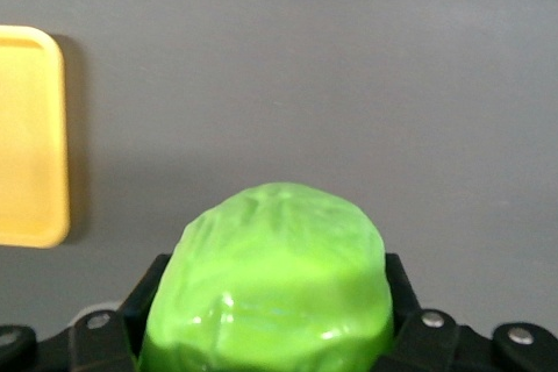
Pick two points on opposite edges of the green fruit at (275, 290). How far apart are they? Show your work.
Physical size: about 6.2 cm
Opposite edges: (157, 290), (388, 290)
Apparent size = 388 - 157 = 231 px
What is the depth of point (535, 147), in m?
0.522
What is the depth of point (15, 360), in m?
0.099
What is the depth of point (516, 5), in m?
0.500
